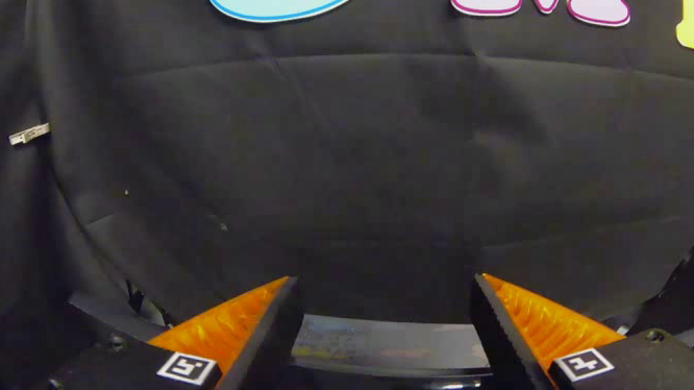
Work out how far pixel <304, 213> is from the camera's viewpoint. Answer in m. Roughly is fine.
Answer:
0.63m.
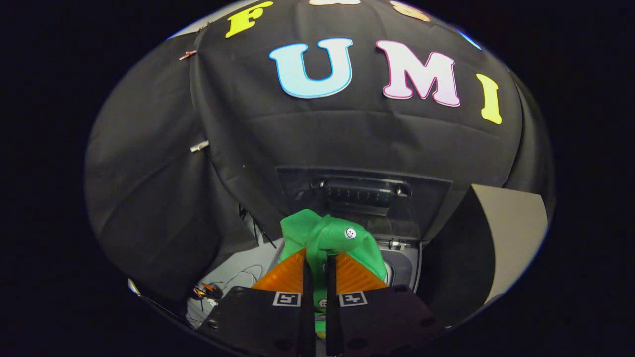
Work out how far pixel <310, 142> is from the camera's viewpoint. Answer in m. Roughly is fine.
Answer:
0.66m.
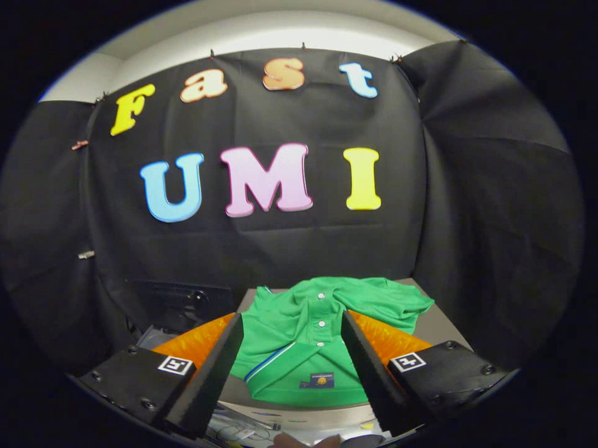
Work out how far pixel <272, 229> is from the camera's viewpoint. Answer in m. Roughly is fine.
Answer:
0.82m.
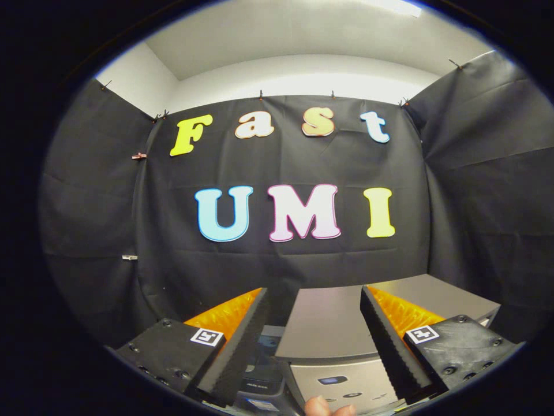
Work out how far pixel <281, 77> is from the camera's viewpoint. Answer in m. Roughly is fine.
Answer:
1.15m.
